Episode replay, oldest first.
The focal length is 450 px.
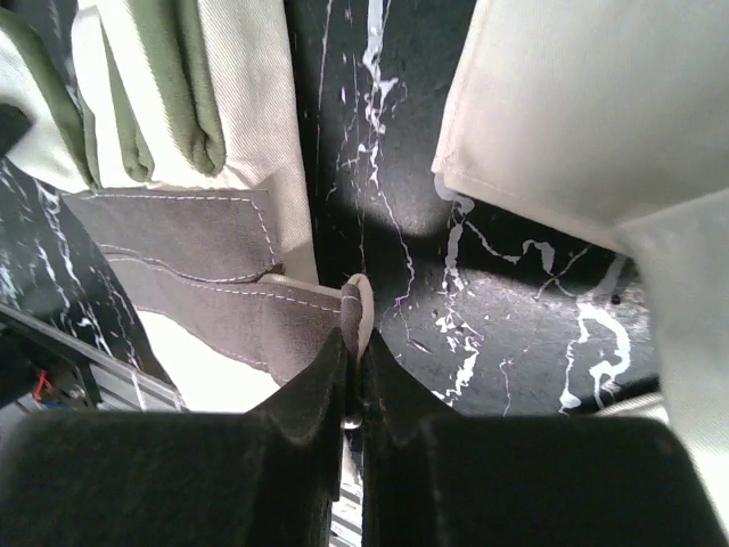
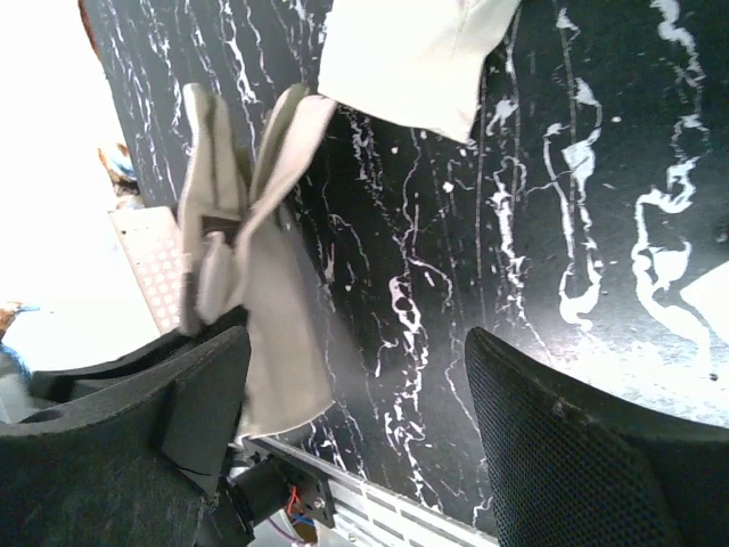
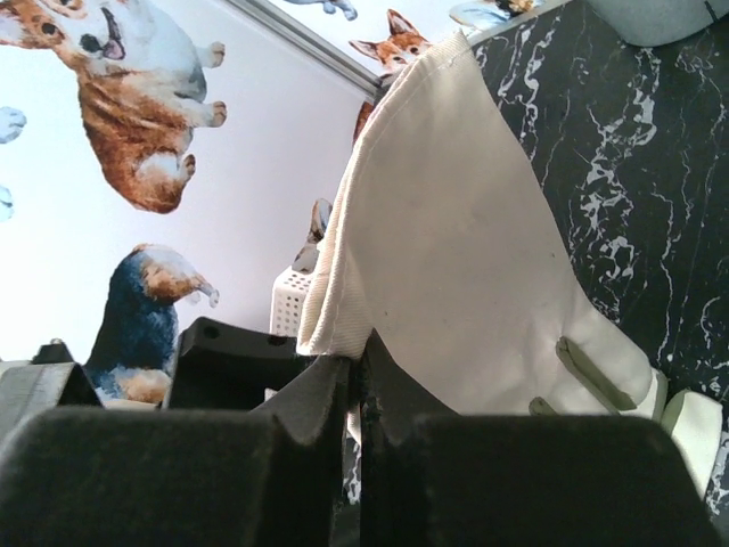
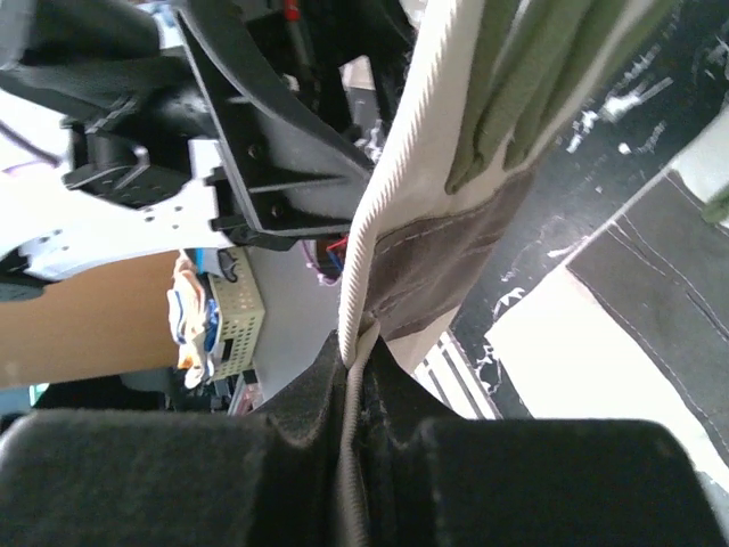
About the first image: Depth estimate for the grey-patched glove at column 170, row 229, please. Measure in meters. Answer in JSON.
{"value_m": 0.178}
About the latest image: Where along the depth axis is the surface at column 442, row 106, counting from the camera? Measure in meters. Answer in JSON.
{"value_m": 0.092}
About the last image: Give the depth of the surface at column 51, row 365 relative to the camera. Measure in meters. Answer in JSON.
{"value_m": 1.311}
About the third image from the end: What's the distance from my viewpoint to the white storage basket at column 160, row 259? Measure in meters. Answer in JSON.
{"value_m": 0.583}
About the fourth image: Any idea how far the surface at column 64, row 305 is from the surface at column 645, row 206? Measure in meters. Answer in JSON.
{"value_m": 1.356}
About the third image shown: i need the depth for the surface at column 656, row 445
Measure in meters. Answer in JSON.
{"value_m": 0.032}
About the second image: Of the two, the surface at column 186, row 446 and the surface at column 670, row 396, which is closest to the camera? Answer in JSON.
{"value": "surface at column 186, row 446"}
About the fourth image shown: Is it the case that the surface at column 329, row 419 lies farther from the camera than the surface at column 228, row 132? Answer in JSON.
{"value": false}
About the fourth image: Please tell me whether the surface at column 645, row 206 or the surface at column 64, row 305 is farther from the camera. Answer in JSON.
{"value": "surface at column 64, row 305"}
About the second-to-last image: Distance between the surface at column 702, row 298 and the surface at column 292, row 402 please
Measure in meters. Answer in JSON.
{"value_m": 0.384}
